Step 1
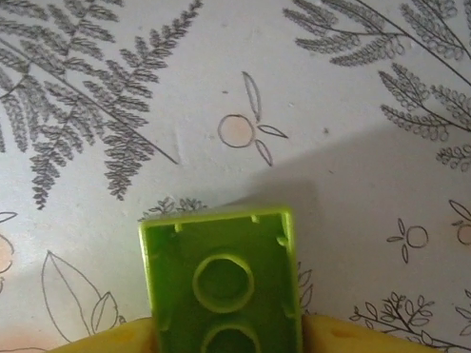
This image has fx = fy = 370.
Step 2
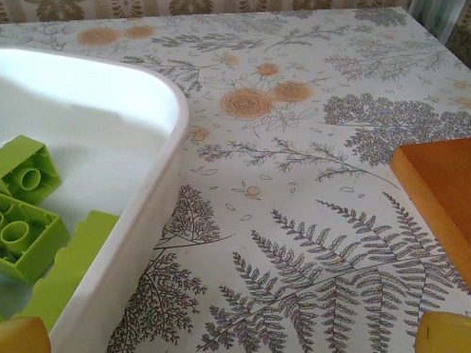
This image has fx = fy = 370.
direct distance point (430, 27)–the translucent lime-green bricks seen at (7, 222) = 48 centimeters
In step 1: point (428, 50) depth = 9 centimeters
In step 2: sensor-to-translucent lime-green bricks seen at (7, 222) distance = 18 centimeters
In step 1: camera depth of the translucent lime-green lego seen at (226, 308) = 8 centimeters
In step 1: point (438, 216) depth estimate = 9 centimeters
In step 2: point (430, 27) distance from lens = 45 centimeters
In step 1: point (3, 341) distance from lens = 9 centimeters
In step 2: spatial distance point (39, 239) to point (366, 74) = 29 centimeters
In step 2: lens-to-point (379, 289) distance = 19 centimeters
